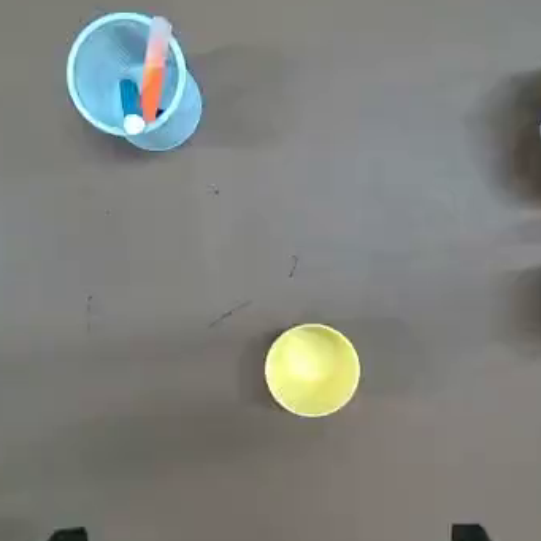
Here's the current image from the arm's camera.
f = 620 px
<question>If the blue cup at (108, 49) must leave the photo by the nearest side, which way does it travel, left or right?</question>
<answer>left</answer>
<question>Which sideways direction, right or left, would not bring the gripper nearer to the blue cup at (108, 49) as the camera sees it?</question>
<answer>right</answer>
